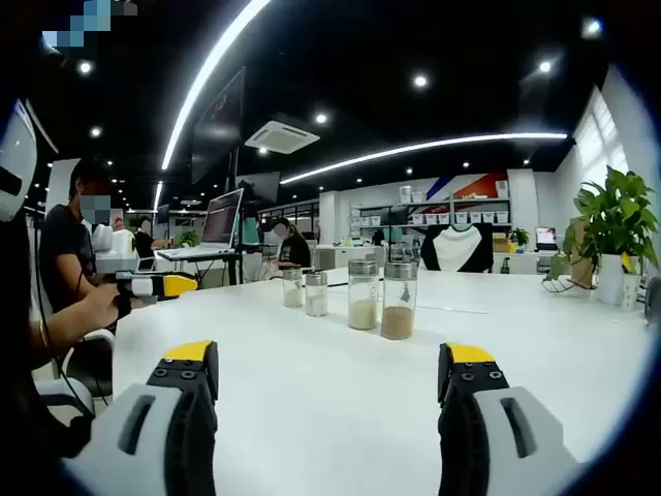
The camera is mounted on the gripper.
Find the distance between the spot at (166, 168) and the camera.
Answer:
About 12.3 ft.
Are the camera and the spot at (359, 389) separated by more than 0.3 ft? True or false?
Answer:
True.
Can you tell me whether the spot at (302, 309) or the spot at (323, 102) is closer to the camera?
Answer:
The spot at (302, 309).
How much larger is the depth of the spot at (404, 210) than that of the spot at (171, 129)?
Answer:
About 4.2 ft.
